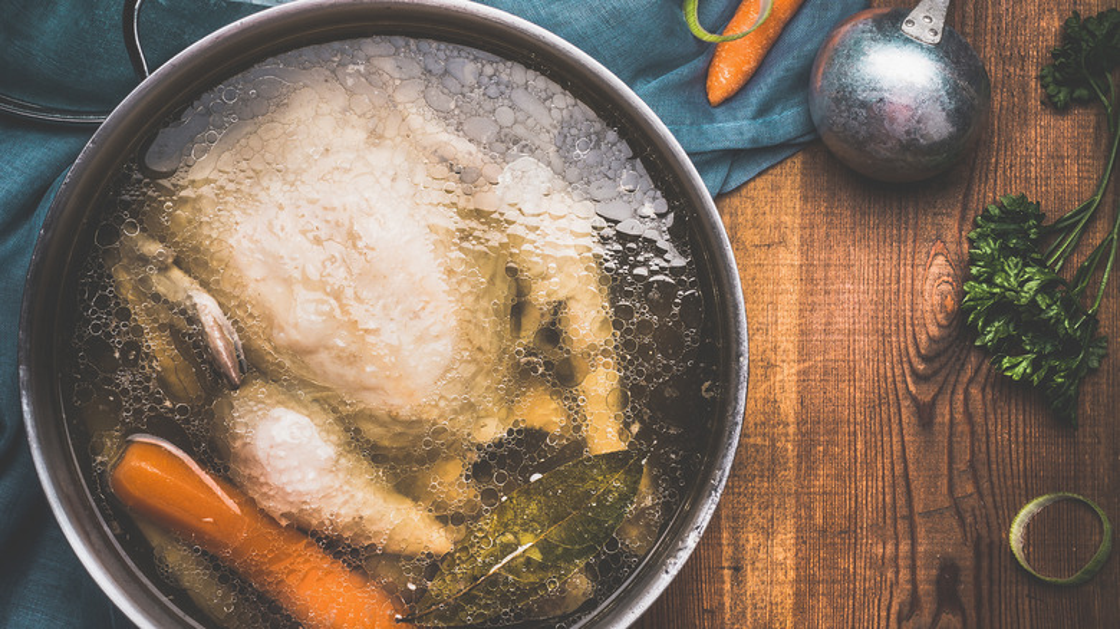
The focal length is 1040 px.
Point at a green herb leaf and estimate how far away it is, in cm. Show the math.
Pixel: (1027, 308)
Edge pixels: (987, 207), (1076, 422)
Span in pixels = √((1076 − 987)² + (422 − 207)²) = 233 px
Physical span ≈ 9.0 cm
Depth = focal length × physical span / span in pixels = 1040 × 9.0 / 233 = 40.2 cm
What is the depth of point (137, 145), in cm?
35.0
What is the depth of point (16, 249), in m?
0.39
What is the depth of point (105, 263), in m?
0.35
